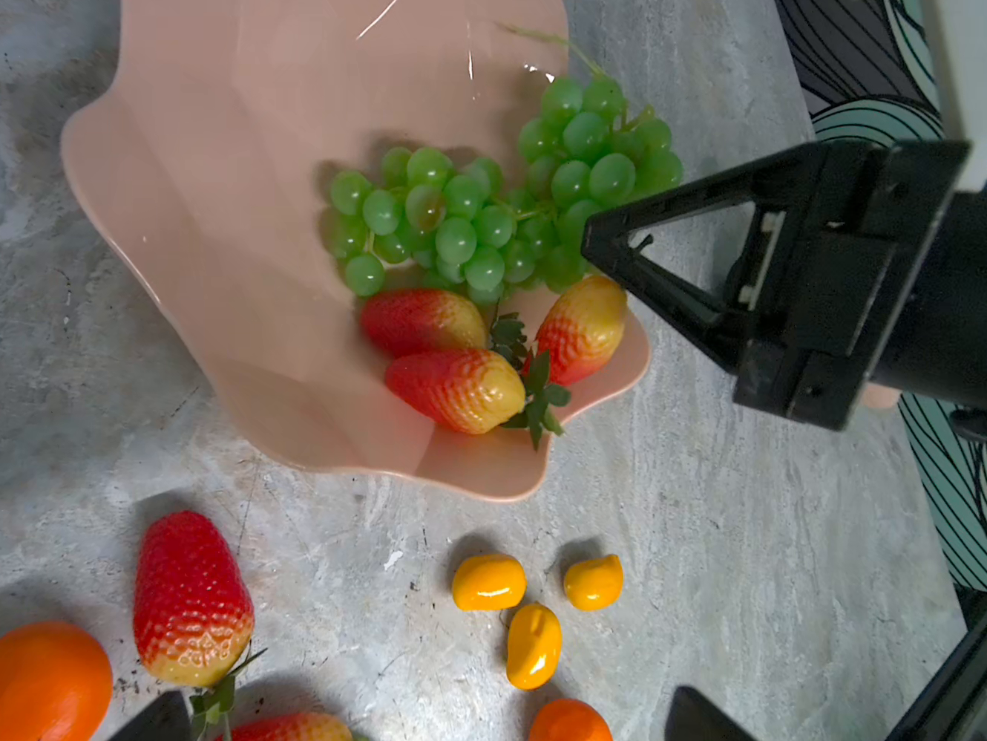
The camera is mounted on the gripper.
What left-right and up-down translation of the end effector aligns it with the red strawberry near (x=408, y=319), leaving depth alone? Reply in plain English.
1.0 centimeters left and 2.4 centimeters up to line up with the red strawberry near (x=408, y=319).
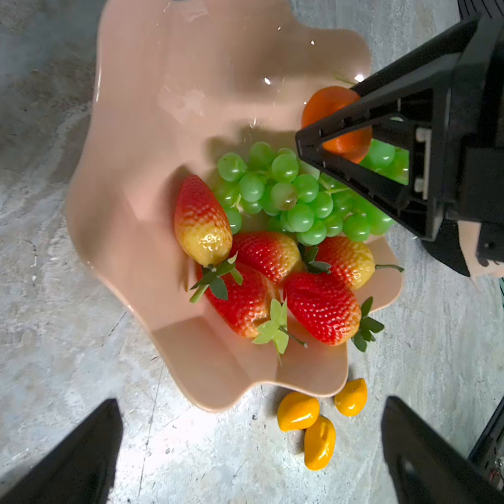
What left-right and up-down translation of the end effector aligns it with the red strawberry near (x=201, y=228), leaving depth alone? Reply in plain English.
3.0 centimeters left and 0.7 centimeters up to line up with the red strawberry near (x=201, y=228).
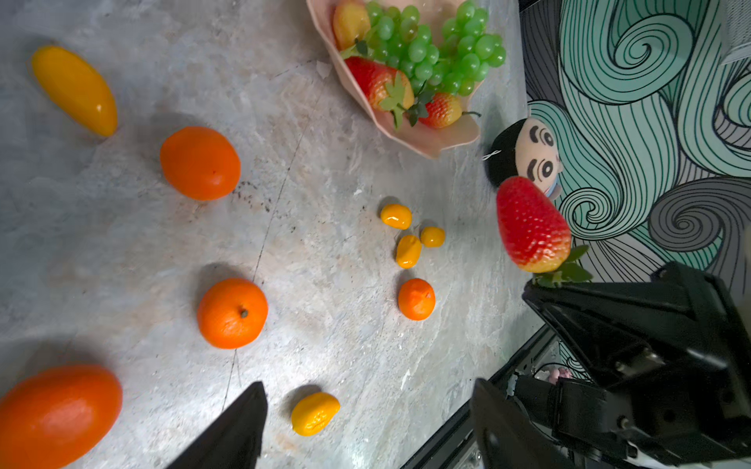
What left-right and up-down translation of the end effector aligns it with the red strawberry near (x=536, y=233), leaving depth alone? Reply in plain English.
10.1 centimeters right and 1.9 centimeters up to line up with the red strawberry near (x=536, y=233).
